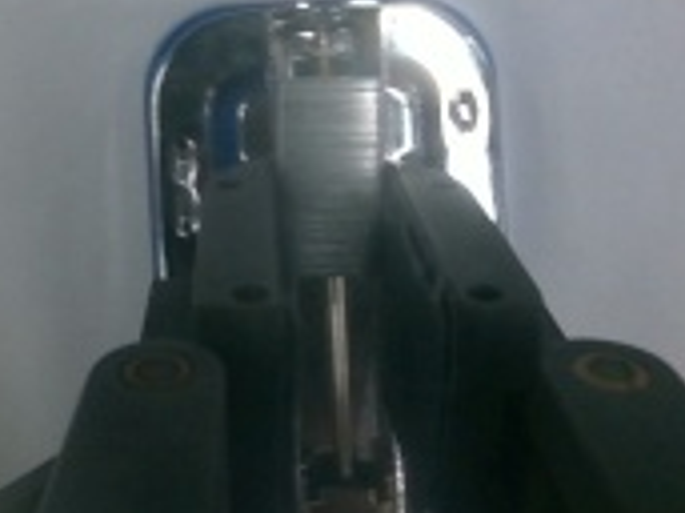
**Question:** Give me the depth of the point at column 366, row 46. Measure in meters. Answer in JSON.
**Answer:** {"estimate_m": 0.131}

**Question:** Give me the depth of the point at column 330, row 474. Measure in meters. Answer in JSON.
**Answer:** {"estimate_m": 0.099}

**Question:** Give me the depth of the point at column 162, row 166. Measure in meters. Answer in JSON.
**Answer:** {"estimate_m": 0.133}

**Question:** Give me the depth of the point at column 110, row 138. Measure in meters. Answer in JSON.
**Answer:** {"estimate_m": 0.147}

